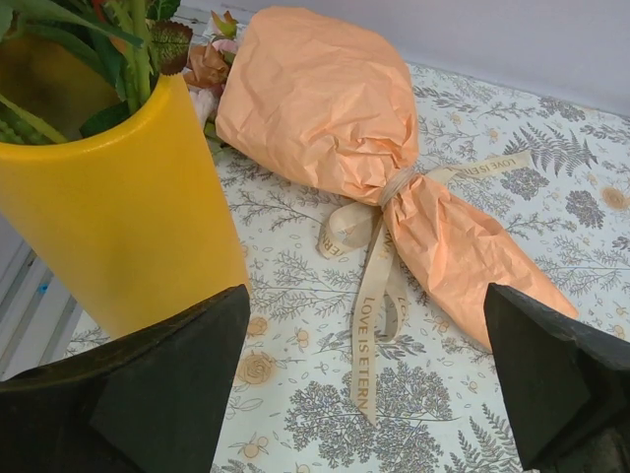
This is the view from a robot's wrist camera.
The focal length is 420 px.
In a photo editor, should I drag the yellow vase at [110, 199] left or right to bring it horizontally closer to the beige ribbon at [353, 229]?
right

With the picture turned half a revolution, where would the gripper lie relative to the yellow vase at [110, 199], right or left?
left

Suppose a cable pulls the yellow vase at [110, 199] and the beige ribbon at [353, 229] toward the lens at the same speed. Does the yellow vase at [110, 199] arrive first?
yes

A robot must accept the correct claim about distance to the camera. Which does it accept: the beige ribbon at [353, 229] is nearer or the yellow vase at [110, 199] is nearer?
the yellow vase is nearer

